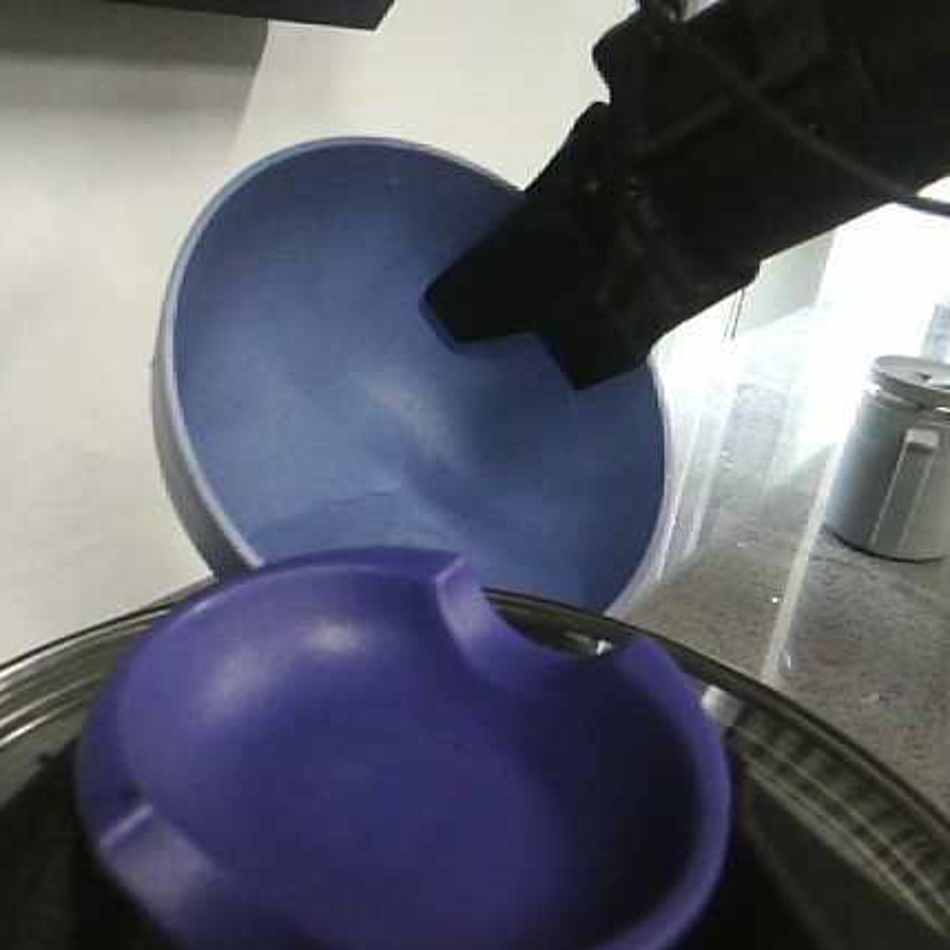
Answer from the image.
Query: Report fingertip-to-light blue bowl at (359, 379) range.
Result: The separation between the fingertips and the light blue bowl at (359, 379) measures 23.4cm.
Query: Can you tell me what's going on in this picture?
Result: A black robotic gripper is at a tilted blue bowl, with a purple notched dish in front and a lidded metal canister on a speckled counter to the right.
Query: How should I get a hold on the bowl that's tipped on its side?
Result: Pinch it by the rim.
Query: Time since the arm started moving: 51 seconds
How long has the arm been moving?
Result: The arm has been moving for 51 seconds.
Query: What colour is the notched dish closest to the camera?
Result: The notched dish is purple.
